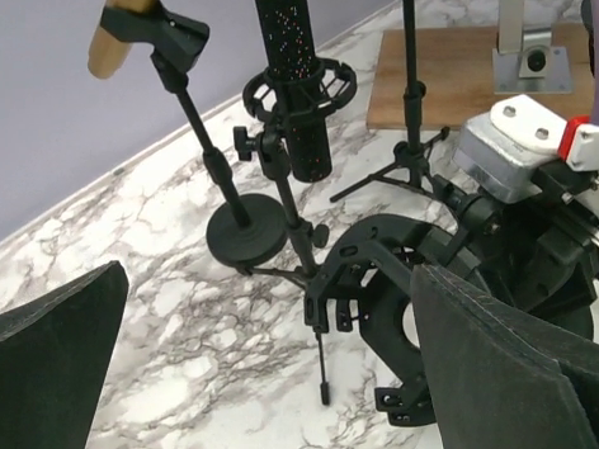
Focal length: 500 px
[request] quick q: the spot at pixel (376, 203) farther from cam than the spot at pixel (574, 141)? Reply YES or NO.
[reply] YES
[request] How far off is the spot at pixel (100, 370) from the spot at pixel (78, 136)? Round it.
[reply] 66 cm
[request] What is the distance between the camera and the spot at pixel (78, 136)? Round it.
[reply] 71 cm
[request] what depth is the spot at pixel (581, 85) at
Round it.
[reply] 67 cm
[request] The spot at pixel (217, 12) — depth? Round it.
[reply] 72 cm
